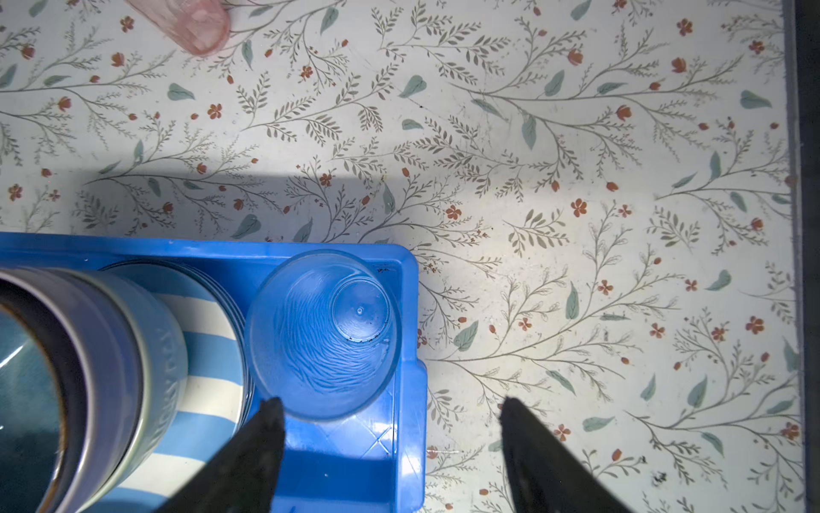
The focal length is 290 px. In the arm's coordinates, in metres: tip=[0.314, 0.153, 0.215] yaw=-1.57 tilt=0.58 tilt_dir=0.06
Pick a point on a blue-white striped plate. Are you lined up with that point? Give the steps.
Blue-white striped plate: pixel (209, 419)
Spot straight below the gripper: (396, 367)
Offset right in the image ≈ -0.165 m
Offset up in the image ≈ -0.067 m
Image right, in the arm's axes = (cos(yaw), sin(yaw)) = (cos(-1.57), sin(-1.57)) = (0.001, -1.000)
Image up, in the arm's axes = (-sin(yaw), cos(yaw)) = (1.000, 0.001)
Move = offset right × image right + offset up × image up = -0.165 × (0.001, -1.000) + (-0.067) × (1.000, 0.001) = (-0.067, 0.165) m
Goal = tip + move = (0.314, 0.153) + (-0.067, 0.165) = (0.247, 0.318) m
Distance to move = √((-0.067)² + 0.165²) = 0.178 m
Lined up (within 0.02 m)? 0.178 ≥ 0.02, so no
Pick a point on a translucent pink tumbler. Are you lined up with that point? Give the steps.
Translucent pink tumbler: pixel (194, 22)
Spot straight below the gripper: (396, 367)
Offset right in the image ≈ -0.194 m
Offset up in the image ≈ 0.275 m
Image right, in the arm's axes = (cos(yaw), sin(yaw)) = (cos(-1.57), sin(-1.57)) = (0.001, -1.000)
Image up, in the arm's axes = (-sin(yaw), cos(yaw)) = (1.000, 0.001)
Move = offset right × image right + offset up × image up = -0.194 × (0.001, -1.000) + 0.275 × (1.000, 0.001) = (0.275, 0.194) m
Goal = tip + move = (0.314, 0.153) + (0.275, 0.194) = (0.589, 0.347) m
Distance to move = √(0.275² + 0.194²) = 0.337 m
Lined up (within 0.02 m)? 0.337 ≥ 0.02, so no
